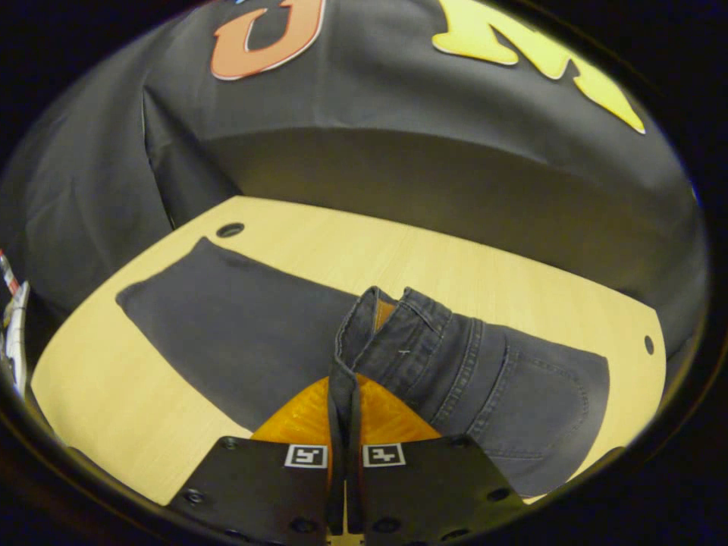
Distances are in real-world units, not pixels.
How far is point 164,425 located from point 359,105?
506 mm

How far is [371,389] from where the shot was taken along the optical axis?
0.119 m

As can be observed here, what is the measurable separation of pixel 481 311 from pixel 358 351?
6.43 inches

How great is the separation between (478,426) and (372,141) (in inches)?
16.13

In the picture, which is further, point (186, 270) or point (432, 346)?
point (186, 270)

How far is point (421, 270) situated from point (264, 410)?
0.258 meters

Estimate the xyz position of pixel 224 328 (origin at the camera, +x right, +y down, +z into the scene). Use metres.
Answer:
(-0.146, 0.066, 0.220)

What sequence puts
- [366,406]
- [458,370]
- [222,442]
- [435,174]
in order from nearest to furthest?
[222,442], [366,406], [458,370], [435,174]

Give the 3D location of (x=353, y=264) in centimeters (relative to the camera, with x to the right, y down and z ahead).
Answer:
(-1.4, -1.3, 32.3)

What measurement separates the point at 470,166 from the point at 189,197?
2.299 feet

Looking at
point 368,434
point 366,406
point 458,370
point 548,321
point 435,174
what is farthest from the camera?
point 435,174

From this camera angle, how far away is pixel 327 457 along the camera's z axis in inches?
2.27

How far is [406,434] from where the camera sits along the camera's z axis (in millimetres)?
78

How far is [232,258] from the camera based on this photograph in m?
0.315

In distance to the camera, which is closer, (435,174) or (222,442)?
(222,442)

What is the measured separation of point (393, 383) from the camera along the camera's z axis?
17.4 cm

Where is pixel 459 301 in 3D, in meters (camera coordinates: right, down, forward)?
(0.115, 0.038, 0.277)

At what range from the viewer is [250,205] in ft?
1.529

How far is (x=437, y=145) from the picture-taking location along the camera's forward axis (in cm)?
29.4

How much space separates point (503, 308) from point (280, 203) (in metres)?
0.455

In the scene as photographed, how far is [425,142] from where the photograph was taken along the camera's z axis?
29.8 cm

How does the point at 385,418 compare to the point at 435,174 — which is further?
the point at 435,174

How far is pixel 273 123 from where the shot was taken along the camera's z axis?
341mm
